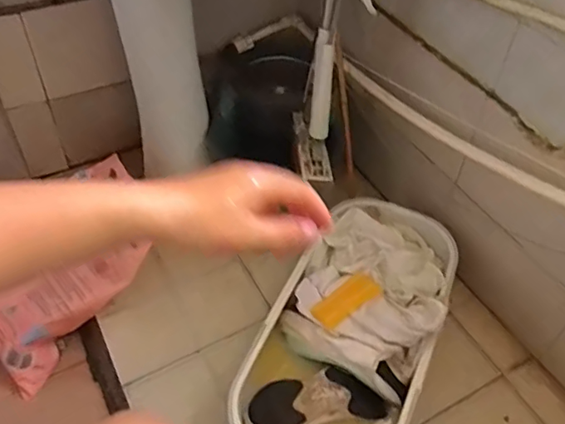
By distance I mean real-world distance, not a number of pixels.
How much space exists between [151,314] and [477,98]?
0.71 meters

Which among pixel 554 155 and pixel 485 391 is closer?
pixel 554 155

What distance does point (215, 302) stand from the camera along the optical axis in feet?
3.50

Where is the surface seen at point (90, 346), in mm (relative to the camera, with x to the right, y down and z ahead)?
(-363, 254, 1047)

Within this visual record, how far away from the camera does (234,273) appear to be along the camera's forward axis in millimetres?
1104

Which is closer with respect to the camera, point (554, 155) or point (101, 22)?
point (554, 155)

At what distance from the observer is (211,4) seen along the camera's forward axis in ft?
3.82

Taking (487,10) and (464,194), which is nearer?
(487,10)

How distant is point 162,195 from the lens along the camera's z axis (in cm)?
35.3

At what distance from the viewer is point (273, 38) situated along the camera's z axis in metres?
1.24

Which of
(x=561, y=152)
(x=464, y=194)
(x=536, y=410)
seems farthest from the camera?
(x=464, y=194)

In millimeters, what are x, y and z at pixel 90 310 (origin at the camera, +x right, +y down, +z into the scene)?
(-351, 181, 1014)

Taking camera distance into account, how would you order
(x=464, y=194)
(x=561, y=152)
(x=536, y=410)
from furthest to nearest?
(x=464, y=194) > (x=536, y=410) > (x=561, y=152)

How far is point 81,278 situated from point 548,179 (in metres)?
0.82

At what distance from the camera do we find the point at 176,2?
1027mm

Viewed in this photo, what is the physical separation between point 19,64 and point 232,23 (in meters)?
0.45

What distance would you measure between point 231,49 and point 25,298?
657 mm

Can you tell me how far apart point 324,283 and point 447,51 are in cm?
44.7

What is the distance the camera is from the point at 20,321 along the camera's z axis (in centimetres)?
98.9

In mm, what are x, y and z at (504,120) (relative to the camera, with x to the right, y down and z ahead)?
(355, -145, 876)

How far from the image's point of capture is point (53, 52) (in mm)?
1084

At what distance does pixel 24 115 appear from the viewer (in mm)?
1139

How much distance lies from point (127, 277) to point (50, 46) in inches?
18.70
